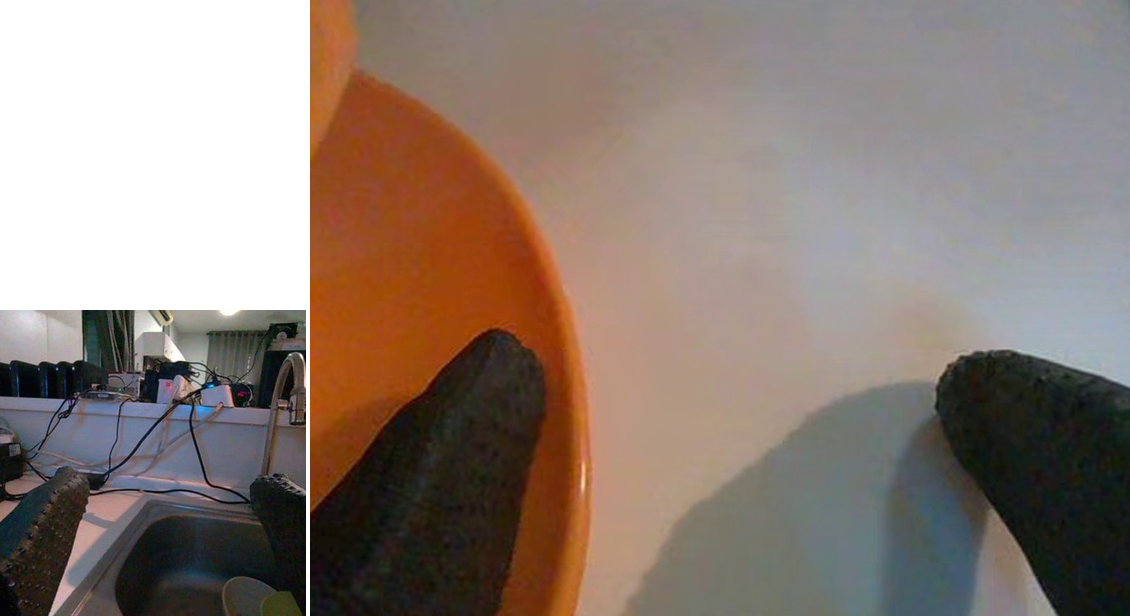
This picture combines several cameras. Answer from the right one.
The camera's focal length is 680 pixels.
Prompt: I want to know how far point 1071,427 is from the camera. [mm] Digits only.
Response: 76

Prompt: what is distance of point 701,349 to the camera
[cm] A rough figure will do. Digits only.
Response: 12

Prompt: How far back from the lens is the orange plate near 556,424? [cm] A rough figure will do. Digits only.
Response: 9

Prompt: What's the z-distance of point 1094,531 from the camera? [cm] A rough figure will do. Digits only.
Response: 7

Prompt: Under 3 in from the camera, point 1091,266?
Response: No

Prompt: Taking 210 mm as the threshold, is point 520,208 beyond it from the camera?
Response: No

